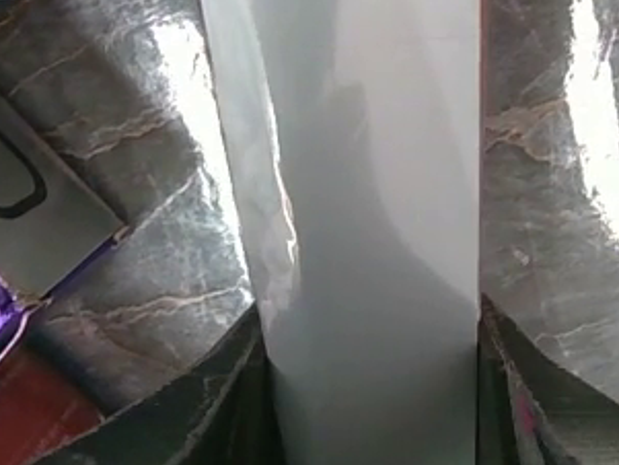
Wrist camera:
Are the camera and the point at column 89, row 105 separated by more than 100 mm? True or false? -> true
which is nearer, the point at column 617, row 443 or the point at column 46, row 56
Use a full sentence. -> Comparing how far the point at column 617, row 443 and the point at column 46, row 56 are from the camera, the nearer is the point at column 617, row 443.
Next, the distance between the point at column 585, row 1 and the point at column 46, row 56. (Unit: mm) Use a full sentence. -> distance from the point at column 585, row 1 to the point at column 46, row 56 is roughly 110 mm
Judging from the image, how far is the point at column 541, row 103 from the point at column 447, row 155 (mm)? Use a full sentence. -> The estimated distance from the point at column 447, row 155 to the point at column 541, row 103 is 68 mm.
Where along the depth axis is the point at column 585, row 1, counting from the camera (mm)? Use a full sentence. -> Measured from the camera, the point at column 585, row 1 is 147 mm away.
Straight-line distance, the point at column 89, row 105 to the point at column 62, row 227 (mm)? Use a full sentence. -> Going straight from the point at column 89, row 105 to the point at column 62, row 227 covers 29 mm.
